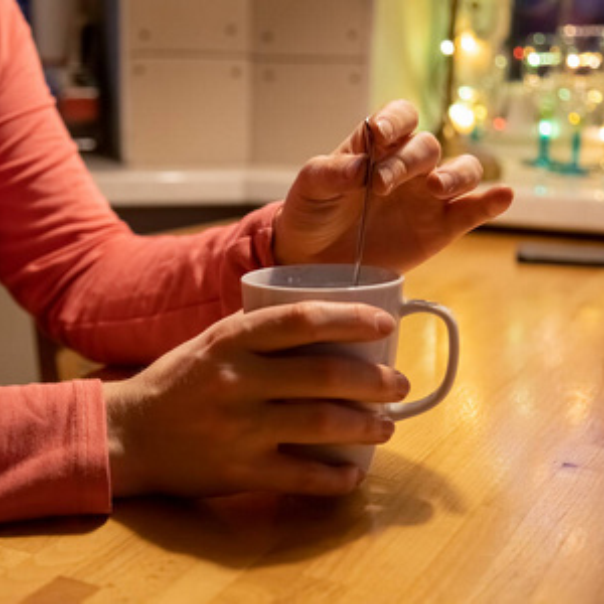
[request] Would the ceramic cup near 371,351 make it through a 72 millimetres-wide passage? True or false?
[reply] False
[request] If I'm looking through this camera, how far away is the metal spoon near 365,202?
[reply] 894 millimetres
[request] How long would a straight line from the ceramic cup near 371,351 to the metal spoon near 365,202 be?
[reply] 116 millimetres
